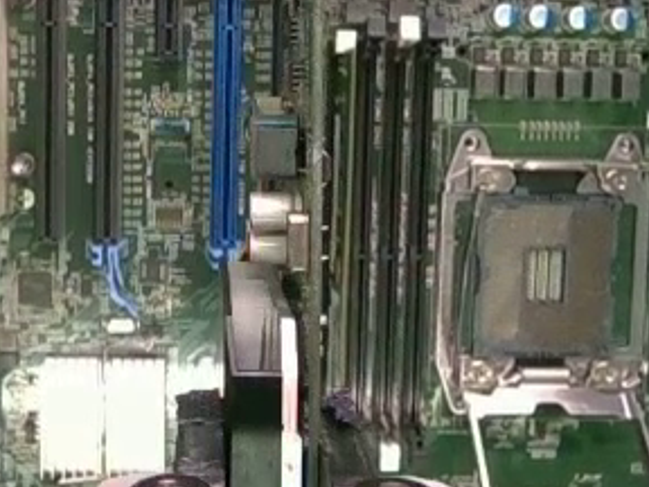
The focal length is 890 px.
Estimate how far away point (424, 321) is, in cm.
31.8
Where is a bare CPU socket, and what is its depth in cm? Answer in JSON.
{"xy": [544, 271], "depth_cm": 31.8}
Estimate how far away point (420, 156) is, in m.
0.314
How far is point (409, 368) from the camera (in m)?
0.318
